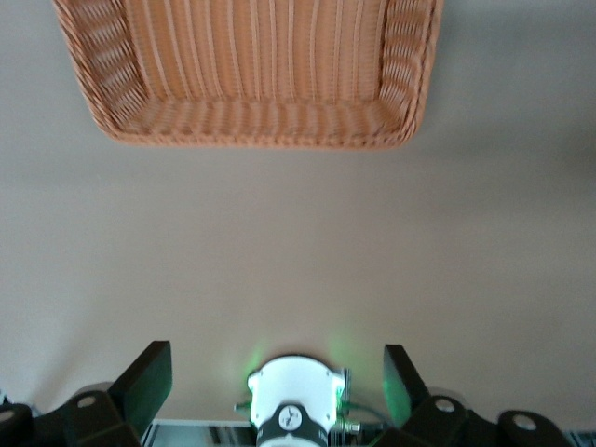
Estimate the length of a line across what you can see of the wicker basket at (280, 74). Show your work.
True span ≈ 34.6 cm
Opposite edges: (77, 74), (429, 74)
Apparent span = 429 - 77 = 352 px
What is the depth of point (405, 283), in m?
0.56
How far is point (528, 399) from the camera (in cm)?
71.3
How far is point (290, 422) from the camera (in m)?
0.57
